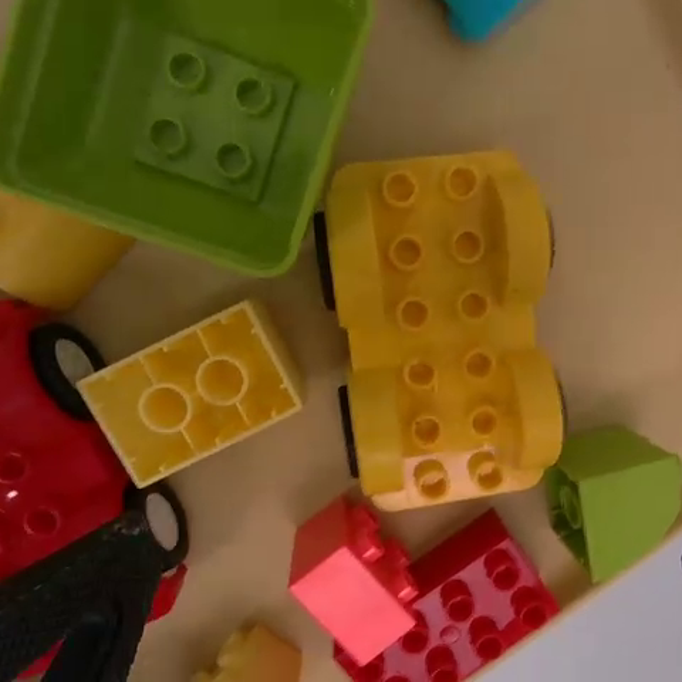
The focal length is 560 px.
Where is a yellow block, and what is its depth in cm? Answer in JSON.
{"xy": [219, 382], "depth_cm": 14.7}
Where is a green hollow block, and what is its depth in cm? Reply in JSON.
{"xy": [613, 486], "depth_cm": 15.6}
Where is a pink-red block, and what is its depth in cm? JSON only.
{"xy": [351, 581], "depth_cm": 14.8}
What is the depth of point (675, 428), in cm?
18.8
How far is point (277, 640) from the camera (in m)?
0.180
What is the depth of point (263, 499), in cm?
17.3
